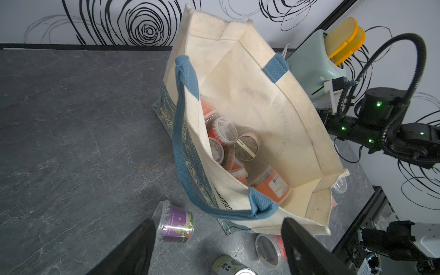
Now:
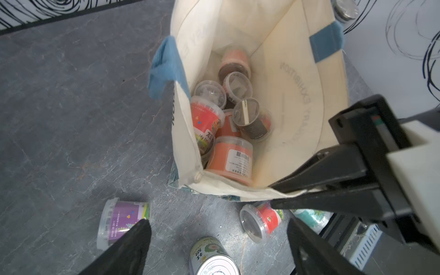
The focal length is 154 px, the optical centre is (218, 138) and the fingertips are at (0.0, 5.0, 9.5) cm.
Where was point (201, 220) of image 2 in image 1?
[224, 238]
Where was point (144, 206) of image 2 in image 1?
[189, 213]
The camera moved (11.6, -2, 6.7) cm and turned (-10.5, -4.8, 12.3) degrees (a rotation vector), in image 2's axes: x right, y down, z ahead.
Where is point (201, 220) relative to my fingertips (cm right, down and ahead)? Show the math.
Match in image 1: (224, 238)
Lens distortion: small
Corrected for the turn = (224, 238) rotated by (10.5, 4.8, -12.3) degrees = (252, 198)
Parallax in x = 252 − 201 = 51 px
Pixels from centre = 252 − 218 = 34 px
Depth = (focal length × move right − pixels from centre × move ahead) / parallax = (154 × 11.6 − 34 × 6.7) / 51 = (1786.4 − 227.8) / 51 = 1558.6 / 51 = 30.6 cm
Right of the camera ≈ -3.3 cm
Down from the camera ≈ 15.2 cm
Offset = (right, down, depth) − fingertips = (-3.3, 15.2, 30.6) − (0.0, 5.0, 9.5) = (-3.3, 10.2, 21.1) cm
Would closing now pinch that exact spot? no
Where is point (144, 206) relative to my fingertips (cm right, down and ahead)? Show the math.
Match in image 1: (189, 213)
Lens distortion: small
Corrected for the turn = (189, 213) rotated by (10.5, 4.8, -12.3) degrees = (216, 183)
Parallax in x = 216 − 144 = 72 px
Pixels from centre = 216 − 218 = -2 px
Depth = (focal length × move right − pixels from centre × move ahead) / parallax = (154 × 11.6 − (-2) × 6.7) / 72 = (1786.4 − (-13.4)) / 72 = 1799.8 / 72 = 25.0 cm
Right of the camera ≈ -12.0 cm
Down from the camera ≈ 10.3 cm
Offset = (right, down, depth) − fingertips = (-12.0, 10.3, 25.0) − (0.0, 5.0, 9.5) = (-12.0, 5.3, 15.5) cm
Would closing now pinch that exact spot? no
